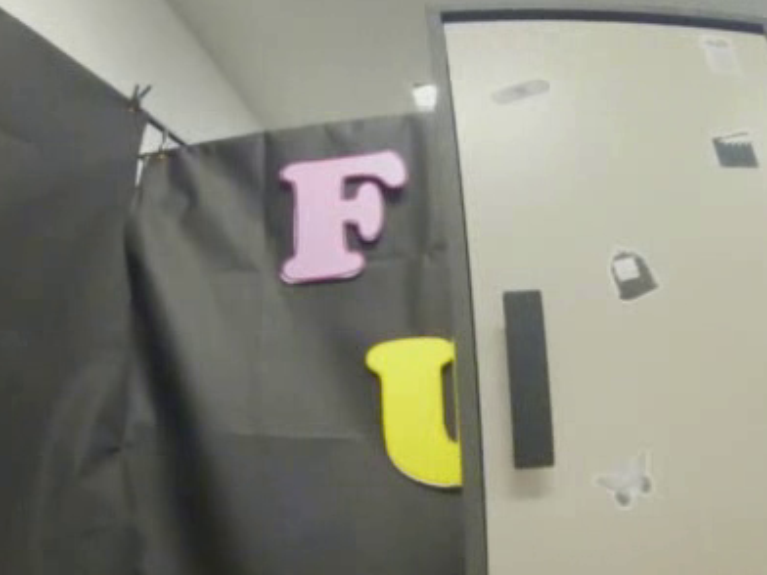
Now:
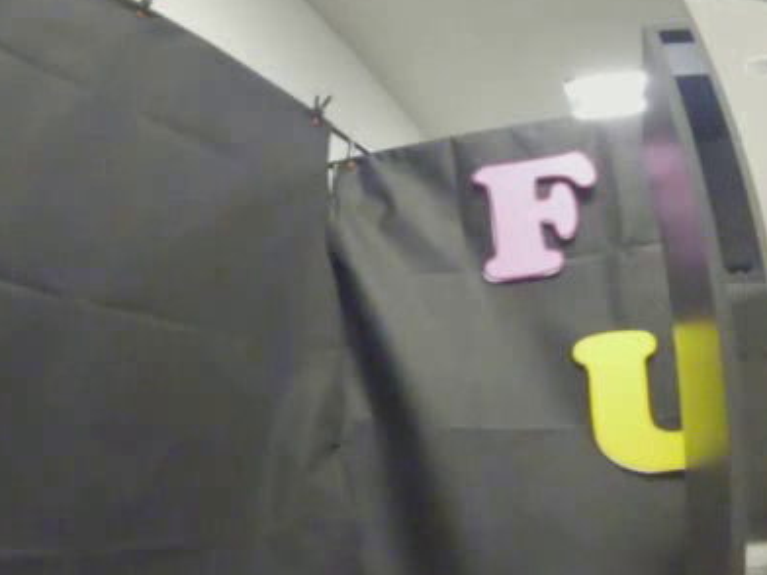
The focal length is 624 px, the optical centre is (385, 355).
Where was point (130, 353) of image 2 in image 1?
out of view
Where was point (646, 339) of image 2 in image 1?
[444, 346]
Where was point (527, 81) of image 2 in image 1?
[364, 78]
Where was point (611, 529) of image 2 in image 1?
[400, 544]
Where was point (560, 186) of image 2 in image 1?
[368, 186]
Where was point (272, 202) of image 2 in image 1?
[67, 193]
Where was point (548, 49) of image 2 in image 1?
[394, 48]
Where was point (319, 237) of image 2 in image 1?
[117, 232]
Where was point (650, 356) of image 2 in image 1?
[447, 365]
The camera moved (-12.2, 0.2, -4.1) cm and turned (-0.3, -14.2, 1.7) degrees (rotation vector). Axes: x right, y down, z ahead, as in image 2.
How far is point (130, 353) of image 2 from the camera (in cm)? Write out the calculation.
In image 1: out of view, so can't triangulate
Estimated depth ~ 86.7 cm
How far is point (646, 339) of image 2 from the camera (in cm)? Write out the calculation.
In image 1: (444, 346)
Lens distortion: too large to triangulate
Estimated depth ~ 116.2 cm
